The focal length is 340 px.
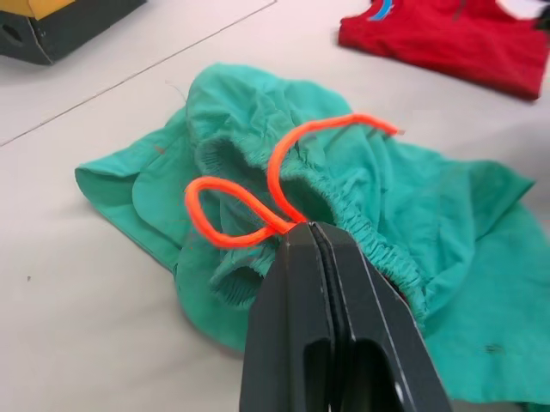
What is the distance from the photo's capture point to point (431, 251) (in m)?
0.169

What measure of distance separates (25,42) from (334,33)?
1.079 ft

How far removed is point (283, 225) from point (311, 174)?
2.6 cm

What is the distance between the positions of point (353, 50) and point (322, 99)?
20.7 cm

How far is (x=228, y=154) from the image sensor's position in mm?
167

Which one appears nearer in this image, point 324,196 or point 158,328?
point 324,196

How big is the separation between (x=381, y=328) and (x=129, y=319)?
0.521ft

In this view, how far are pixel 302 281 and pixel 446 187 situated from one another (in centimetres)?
16.6

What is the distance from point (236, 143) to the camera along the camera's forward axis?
0.160 meters

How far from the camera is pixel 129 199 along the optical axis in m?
0.229

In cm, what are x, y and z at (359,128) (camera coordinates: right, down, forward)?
(5.3, -4.8, 20.6)

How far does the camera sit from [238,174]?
16.3cm

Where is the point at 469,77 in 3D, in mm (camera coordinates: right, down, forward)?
(215, -140, 362)

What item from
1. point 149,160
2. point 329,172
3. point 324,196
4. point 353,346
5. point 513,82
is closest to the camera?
point 353,346

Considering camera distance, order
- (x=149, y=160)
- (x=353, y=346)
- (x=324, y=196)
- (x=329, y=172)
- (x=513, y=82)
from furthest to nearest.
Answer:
(x=513, y=82), (x=149, y=160), (x=329, y=172), (x=324, y=196), (x=353, y=346)

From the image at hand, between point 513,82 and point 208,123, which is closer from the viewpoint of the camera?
point 208,123

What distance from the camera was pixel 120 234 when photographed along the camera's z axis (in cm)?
21.4

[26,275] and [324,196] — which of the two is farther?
[26,275]

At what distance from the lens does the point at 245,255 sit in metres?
0.129

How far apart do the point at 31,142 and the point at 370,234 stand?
0.884 feet

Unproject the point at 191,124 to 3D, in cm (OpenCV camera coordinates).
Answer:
(-4.5, -4.6, 19.0)

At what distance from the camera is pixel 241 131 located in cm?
17.1

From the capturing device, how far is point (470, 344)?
0.493ft
